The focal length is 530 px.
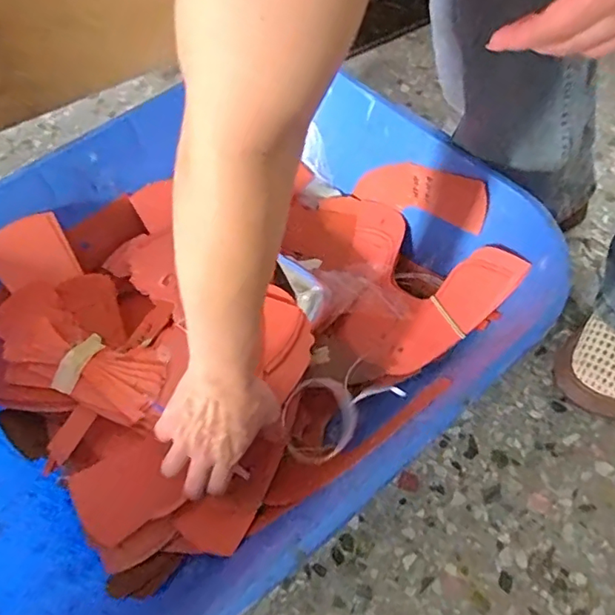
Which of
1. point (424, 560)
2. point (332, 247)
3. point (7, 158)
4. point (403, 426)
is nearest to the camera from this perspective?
point (403, 426)

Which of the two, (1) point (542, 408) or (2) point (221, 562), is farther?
(1) point (542, 408)

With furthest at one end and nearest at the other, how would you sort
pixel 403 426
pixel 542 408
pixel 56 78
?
pixel 56 78 → pixel 542 408 → pixel 403 426

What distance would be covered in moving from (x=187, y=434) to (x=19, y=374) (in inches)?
8.48

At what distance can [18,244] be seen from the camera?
61.2cm

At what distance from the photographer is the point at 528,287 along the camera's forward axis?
0.515m

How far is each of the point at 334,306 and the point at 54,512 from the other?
361 millimetres

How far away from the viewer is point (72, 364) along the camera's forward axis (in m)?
0.537

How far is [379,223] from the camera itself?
2.166 ft

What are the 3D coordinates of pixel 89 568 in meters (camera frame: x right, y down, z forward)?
(-0.200, 0.239, 0.485)

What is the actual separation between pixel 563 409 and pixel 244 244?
0.453 m

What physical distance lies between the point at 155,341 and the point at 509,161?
0.417 meters

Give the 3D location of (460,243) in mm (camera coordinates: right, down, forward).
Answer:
(176, -74, 610)

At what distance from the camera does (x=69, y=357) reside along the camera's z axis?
54.0 cm

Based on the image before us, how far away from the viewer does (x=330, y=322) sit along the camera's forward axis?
62.7cm

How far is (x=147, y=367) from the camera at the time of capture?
0.536 m

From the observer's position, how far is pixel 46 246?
2.046ft

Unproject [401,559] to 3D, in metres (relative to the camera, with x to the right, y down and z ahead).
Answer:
(0.093, 0.250, 0.526)

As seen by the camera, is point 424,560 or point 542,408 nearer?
point 424,560

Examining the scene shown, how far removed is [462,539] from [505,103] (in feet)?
1.409

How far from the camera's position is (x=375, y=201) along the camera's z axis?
2.192 feet

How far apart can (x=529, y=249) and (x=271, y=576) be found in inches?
15.02
